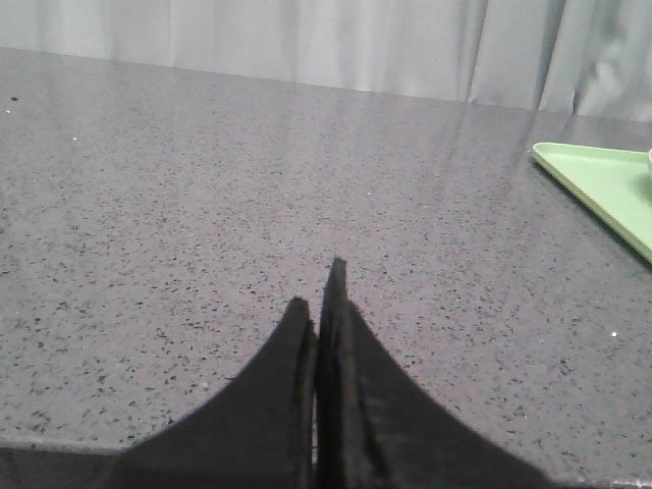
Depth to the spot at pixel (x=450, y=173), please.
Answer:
458 mm.
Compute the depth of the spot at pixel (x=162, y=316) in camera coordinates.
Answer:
234 mm.
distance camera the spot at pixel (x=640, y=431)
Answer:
203 mm.
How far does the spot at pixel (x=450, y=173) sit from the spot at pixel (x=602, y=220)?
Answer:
128 mm.
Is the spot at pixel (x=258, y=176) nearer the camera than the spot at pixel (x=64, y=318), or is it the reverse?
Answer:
The spot at pixel (x=64, y=318).
